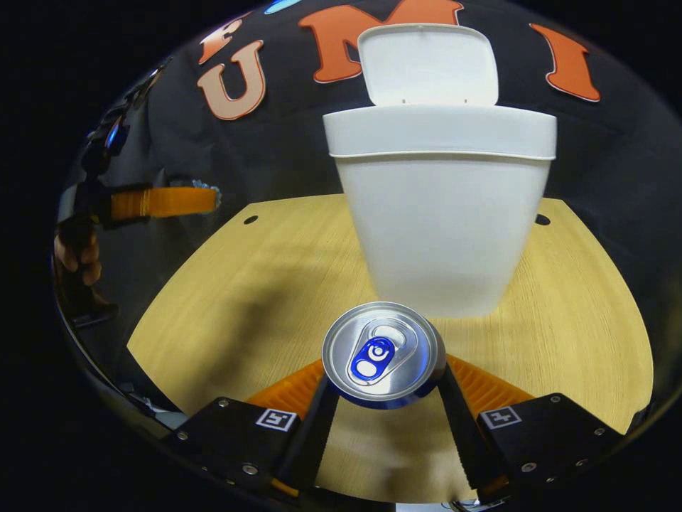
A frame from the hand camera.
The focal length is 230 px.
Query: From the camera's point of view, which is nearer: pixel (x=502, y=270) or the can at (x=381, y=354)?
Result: the can at (x=381, y=354)
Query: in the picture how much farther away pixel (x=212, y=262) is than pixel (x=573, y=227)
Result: 25.8 cm
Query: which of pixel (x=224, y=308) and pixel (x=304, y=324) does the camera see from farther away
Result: pixel (x=224, y=308)
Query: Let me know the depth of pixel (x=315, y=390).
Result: 9.6 cm
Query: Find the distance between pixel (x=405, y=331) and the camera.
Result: 10.7 cm
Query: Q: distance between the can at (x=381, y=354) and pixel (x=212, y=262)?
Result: 55.9 cm
